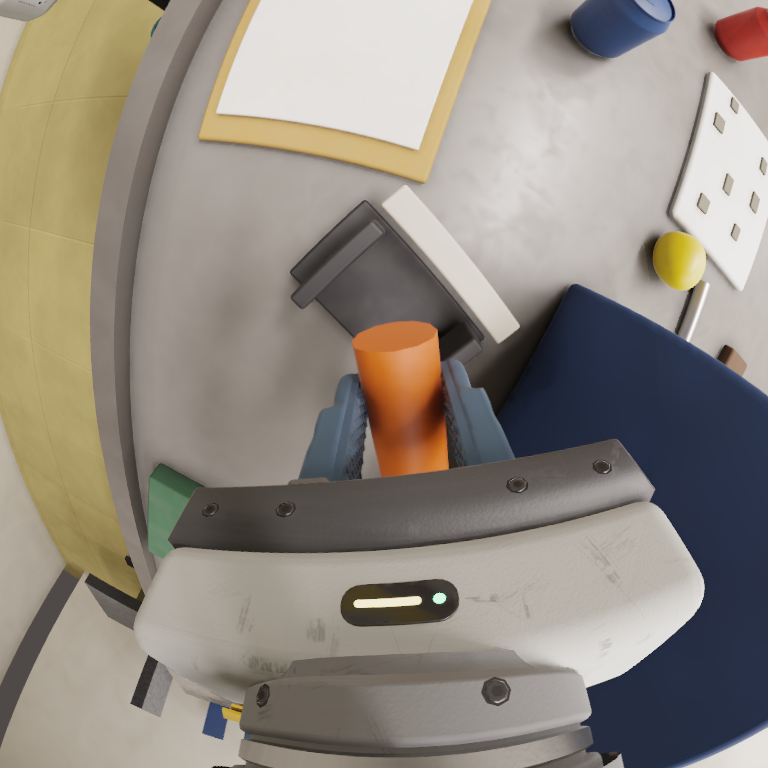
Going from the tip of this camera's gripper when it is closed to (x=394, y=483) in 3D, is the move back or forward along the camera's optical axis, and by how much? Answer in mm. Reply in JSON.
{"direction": "back", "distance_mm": 89}

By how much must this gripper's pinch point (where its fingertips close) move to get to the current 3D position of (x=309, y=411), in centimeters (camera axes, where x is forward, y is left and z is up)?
(19.1, 8.6, -2.8)

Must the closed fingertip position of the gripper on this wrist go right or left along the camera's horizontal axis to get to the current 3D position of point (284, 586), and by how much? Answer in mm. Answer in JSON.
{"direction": "left", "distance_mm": 26}

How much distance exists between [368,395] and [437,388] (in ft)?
0.095

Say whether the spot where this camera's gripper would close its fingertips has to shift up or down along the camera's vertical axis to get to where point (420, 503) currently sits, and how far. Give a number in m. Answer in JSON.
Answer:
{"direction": "down", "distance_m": 0.024}

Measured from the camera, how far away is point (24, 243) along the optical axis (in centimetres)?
91.8

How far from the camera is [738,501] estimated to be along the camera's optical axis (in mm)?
86

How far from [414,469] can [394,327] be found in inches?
2.54

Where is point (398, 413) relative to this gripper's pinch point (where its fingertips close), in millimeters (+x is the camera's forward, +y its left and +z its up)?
(-23, 3, -11)

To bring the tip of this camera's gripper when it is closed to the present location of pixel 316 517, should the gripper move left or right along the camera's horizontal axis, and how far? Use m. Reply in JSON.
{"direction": "left", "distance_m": 0.023}

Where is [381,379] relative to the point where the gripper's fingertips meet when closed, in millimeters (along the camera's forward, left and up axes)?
(-29, 10, 2)

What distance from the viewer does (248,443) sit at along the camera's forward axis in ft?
1.239

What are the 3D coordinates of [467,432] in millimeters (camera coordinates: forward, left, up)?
(108, -26, -15)

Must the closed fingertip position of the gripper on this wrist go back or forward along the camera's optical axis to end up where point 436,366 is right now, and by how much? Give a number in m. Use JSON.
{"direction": "back", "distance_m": 0.024}

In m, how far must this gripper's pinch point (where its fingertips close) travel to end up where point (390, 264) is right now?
0.148

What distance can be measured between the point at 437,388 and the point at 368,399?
0.096 ft

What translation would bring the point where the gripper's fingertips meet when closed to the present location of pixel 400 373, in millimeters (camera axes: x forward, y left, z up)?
(-32, 2, 5)

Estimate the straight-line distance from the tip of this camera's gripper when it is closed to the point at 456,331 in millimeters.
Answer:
130

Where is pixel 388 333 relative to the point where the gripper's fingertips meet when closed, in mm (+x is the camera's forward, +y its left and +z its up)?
(-17, 7, 22)

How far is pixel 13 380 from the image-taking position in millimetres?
1268
